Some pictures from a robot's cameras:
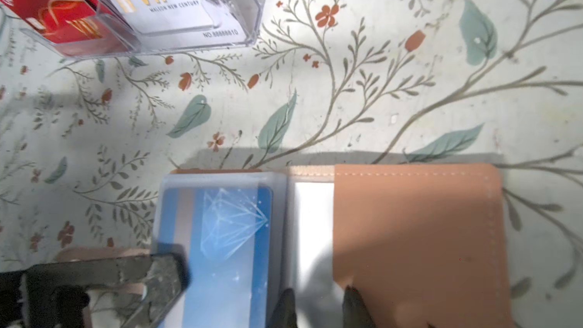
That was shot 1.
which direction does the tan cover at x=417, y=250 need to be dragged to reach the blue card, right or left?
Left
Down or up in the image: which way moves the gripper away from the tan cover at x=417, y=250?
Down
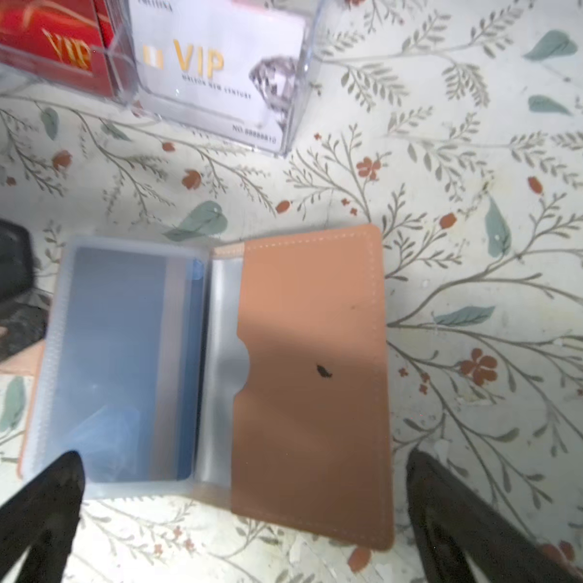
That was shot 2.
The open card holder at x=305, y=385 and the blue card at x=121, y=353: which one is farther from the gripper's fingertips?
The blue card
